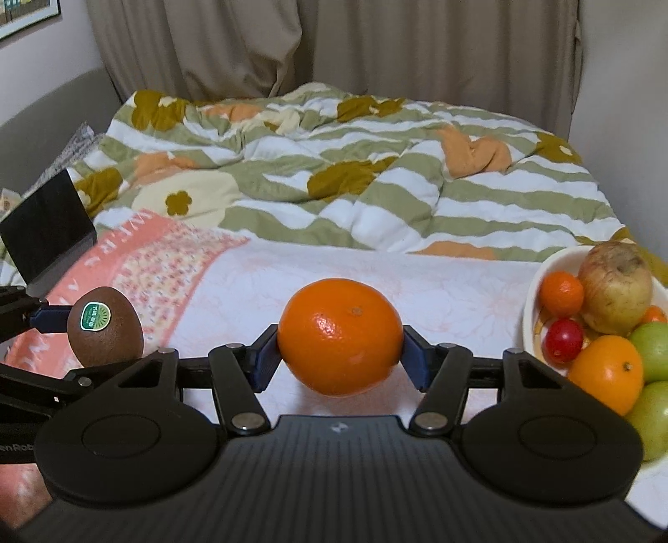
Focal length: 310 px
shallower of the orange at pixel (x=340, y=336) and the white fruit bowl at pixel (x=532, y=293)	The orange
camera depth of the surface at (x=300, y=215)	608mm
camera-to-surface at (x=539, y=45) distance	823mm
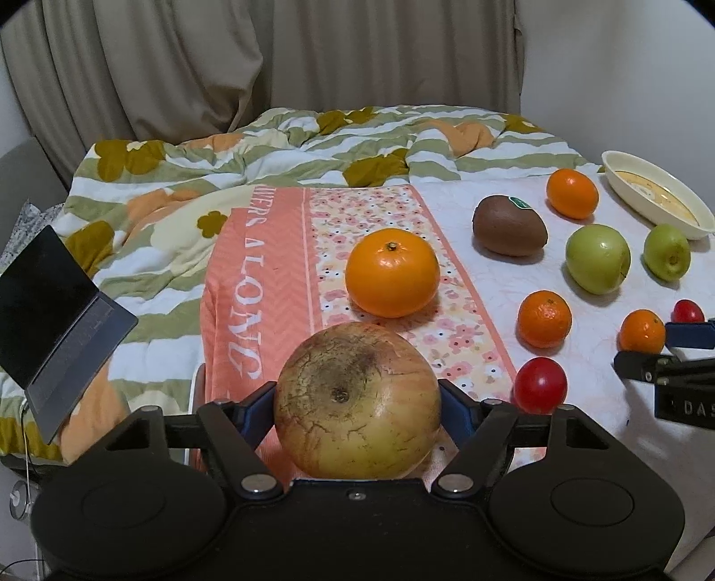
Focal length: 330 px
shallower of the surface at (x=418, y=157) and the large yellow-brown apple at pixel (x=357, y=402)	The large yellow-brown apple at pixel (x=357, y=402)
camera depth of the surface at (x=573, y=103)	865mm
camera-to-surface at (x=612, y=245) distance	186mm
